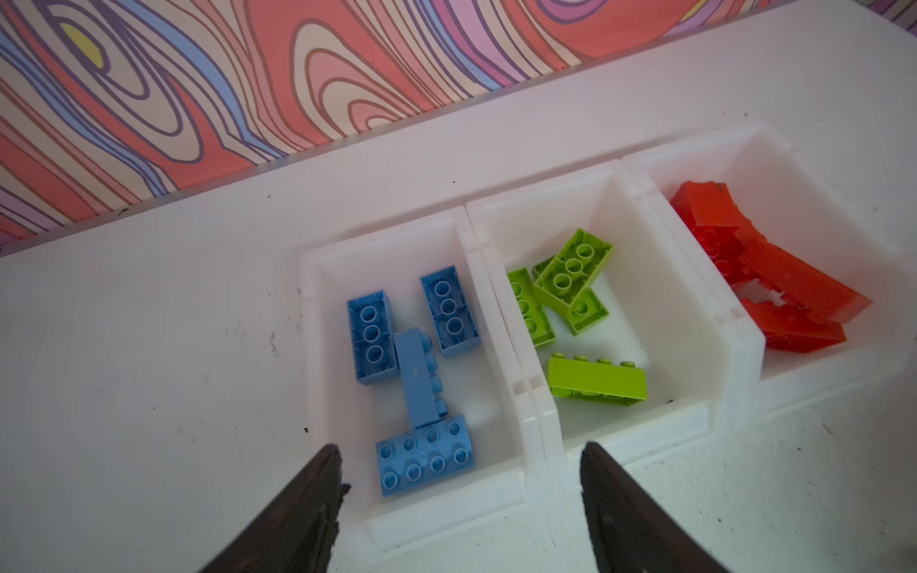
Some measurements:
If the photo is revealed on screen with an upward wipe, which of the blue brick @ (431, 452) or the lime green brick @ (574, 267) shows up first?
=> the blue brick
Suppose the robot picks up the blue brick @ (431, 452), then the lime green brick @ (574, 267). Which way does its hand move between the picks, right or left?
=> right
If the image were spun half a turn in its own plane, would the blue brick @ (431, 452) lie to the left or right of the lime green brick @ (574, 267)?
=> right
